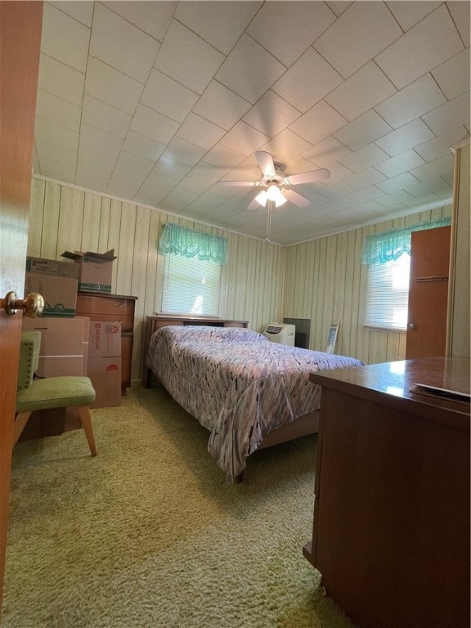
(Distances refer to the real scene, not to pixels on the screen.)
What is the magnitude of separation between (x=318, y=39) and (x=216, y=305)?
3.07 metres

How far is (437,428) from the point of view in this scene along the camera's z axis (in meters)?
0.55

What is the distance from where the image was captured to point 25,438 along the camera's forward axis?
1.75 meters

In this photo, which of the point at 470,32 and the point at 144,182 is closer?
the point at 470,32

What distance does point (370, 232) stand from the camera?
346cm

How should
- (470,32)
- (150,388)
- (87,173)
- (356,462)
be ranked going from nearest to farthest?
1. (356,462)
2. (470,32)
3. (87,173)
4. (150,388)

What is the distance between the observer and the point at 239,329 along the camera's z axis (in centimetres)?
326

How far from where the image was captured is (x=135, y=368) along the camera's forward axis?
336 centimetres

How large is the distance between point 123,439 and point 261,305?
314cm

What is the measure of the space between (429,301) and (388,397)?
2282 millimetres

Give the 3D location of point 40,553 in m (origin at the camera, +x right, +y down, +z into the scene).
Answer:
(-0.76, 0.94, 0.97)

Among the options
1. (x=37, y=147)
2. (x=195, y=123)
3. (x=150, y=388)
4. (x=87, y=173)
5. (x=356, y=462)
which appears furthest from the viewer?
(x=150, y=388)

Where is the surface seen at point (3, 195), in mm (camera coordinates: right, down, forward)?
(-471, -242, 501)

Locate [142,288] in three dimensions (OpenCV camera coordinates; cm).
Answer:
(-127, -35, 338)

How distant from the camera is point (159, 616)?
0.79 m

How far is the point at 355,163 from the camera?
2.23 meters

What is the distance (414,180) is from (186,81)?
7.50ft

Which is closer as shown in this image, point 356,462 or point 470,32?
point 356,462

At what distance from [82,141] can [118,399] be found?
238cm

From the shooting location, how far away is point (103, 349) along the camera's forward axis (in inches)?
96.1

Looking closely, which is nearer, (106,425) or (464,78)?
(464,78)

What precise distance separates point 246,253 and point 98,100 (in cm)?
283

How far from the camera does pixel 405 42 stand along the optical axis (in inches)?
50.4
